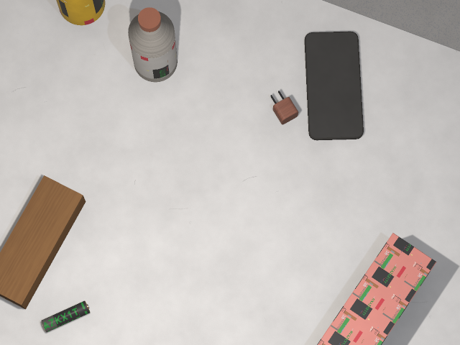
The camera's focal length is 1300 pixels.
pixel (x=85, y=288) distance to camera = 1.79 m
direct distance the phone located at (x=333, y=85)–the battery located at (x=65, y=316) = 0.50 m
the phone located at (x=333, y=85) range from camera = 1.86 m
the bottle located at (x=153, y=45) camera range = 1.74 m
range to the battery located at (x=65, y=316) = 1.76 m
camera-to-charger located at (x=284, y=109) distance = 1.83 m
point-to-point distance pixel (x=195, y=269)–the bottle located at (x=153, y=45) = 0.31 m
